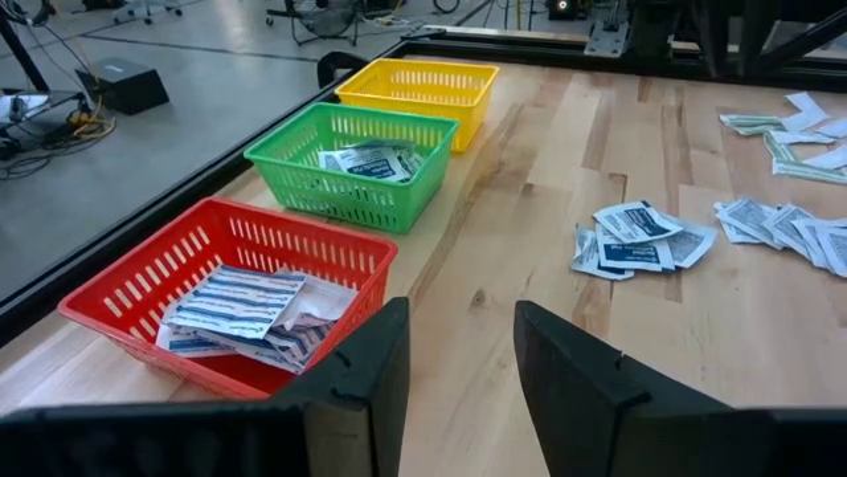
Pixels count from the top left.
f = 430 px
TCP to the red basket at (233, 233) along tool axis	18.9 centimeters
end effector approach distance the green basket at (380, 204)	22.1 centimeters
TCP lateral offset to the green basket at (380, 204)	left by 4.7 centimeters
